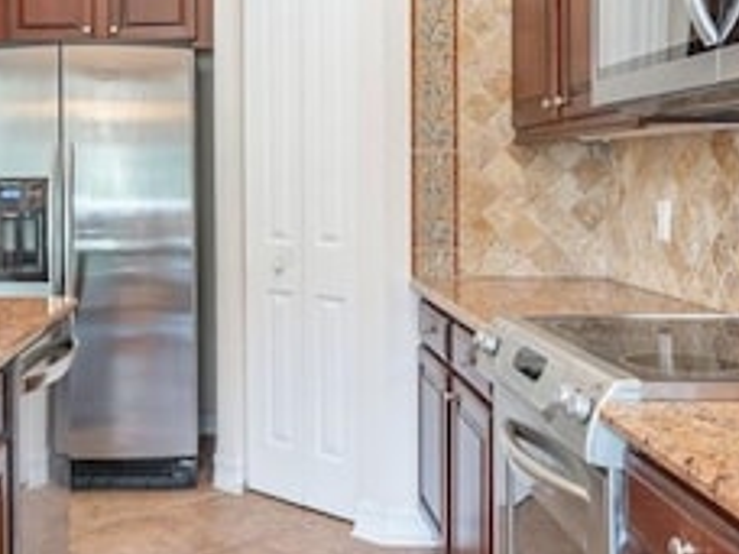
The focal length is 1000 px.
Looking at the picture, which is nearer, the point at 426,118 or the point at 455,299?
the point at 455,299

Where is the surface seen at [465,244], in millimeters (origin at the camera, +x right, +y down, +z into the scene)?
(311, -124, 3610)

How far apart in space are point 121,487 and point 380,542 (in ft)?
3.79

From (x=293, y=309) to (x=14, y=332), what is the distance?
167 centimetres

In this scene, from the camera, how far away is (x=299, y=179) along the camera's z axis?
376cm

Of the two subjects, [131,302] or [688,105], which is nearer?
[688,105]

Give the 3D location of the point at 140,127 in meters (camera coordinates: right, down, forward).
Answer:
(-0.93, -0.60, 3.89)

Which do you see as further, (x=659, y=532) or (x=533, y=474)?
(x=533, y=474)

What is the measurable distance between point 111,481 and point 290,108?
5.59 ft

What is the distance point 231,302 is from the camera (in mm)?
4004

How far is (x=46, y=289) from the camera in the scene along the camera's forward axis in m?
3.86

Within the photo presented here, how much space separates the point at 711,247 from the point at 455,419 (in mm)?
819

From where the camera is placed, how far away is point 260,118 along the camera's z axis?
3.83 meters

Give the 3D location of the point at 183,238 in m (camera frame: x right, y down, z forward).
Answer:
(-0.77, -0.16, 3.98)

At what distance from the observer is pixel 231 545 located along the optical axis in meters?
3.49

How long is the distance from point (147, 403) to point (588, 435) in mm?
2672

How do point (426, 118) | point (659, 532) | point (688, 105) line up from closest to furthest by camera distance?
point (659, 532), point (688, 105), point (426, 118)

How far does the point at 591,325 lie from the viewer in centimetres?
239

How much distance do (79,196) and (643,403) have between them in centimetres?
275

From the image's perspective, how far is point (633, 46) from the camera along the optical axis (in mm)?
2192

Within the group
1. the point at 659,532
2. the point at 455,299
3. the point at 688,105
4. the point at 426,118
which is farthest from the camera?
the point at 426,118

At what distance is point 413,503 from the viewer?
3633 mm

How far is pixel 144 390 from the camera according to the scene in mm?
4022
